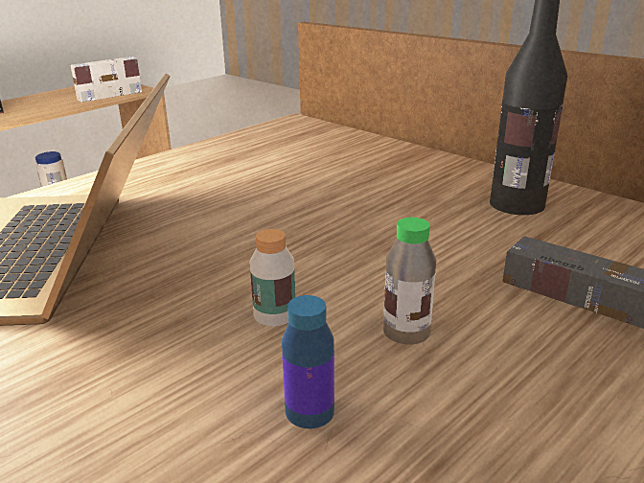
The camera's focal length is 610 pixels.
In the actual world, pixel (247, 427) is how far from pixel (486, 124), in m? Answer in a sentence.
The real-world distance between pixel (247, 427) and pixel (486, 124) is approximately 0.747 meters.

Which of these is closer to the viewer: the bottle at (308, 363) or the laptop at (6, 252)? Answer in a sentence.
Between the bottle at (308, 363) and the laptop at (6, 252), the lens is nearest to the bottle.

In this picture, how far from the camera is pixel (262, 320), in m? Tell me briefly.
From the lens, pixel (262, 320) is about 0.640 meters away.

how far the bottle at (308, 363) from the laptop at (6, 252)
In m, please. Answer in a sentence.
As the crow flies, the bottle at (308, 363) to the laptop at (6, 252) is 0.497 meters.

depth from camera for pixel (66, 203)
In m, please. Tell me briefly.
The scene depth at pixel (66, 203) is 0.902 meters.

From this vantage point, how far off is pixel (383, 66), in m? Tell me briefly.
The distance between the lens and pixel (383, 66) is 1.179 meters.

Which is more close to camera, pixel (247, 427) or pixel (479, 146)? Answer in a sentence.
Between pixel (247, 427) and pixel (479, 146), the one closer to the camera is pixel (247, 427).

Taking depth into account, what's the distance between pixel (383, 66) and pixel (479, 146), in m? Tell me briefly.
Pixel (383, 66) and pixel (479, 146) sit about 0.246 meters from each other.

